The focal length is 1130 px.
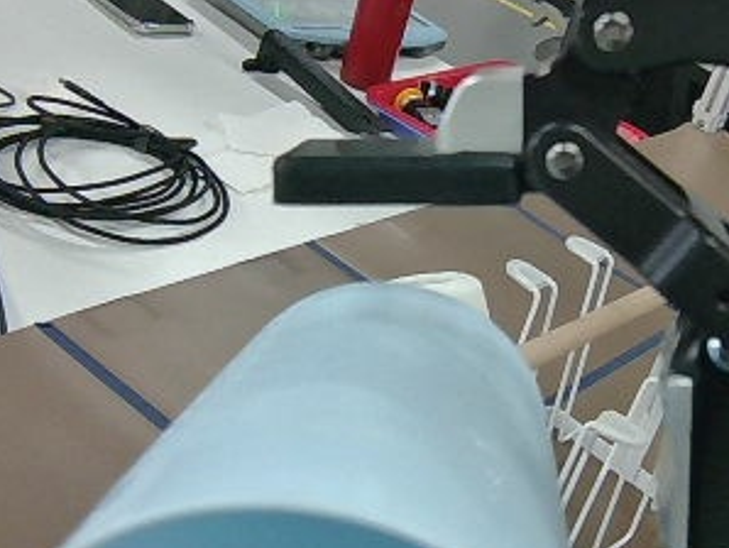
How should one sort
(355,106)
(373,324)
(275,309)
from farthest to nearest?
1. (355,106)
2. (275,309)
3. (373,324)

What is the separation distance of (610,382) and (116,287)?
39.6 cm

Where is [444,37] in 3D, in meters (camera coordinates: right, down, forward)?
(0.110, -0.327, 1.569)

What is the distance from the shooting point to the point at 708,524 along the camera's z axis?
169 mm

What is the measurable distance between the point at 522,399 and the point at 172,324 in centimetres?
62.2

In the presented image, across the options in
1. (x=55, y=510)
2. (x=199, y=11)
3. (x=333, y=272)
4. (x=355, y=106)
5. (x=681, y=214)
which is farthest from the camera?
(x=199, y=11)

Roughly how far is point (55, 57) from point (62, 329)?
23.51 inches

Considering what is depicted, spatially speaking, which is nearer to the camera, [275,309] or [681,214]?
[681,214]

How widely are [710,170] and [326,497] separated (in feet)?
4.055

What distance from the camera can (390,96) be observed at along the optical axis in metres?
1.332

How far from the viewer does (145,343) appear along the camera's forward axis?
750mm

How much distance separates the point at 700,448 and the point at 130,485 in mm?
83

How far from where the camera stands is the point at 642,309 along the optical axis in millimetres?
602

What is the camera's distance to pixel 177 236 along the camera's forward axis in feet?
3.328

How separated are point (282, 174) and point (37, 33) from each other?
1.212 m

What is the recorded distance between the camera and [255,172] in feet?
3.766

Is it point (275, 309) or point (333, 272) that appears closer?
point (275, 309)

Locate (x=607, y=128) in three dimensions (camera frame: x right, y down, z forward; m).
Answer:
(0.035, -0.021, 0.159)

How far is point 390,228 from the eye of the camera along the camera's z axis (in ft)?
3.172

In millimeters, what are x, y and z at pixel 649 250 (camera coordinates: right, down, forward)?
(40, -3, 156)

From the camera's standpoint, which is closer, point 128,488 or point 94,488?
point 128,488

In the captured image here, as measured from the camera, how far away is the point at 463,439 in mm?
142

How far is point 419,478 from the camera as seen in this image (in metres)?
0.126
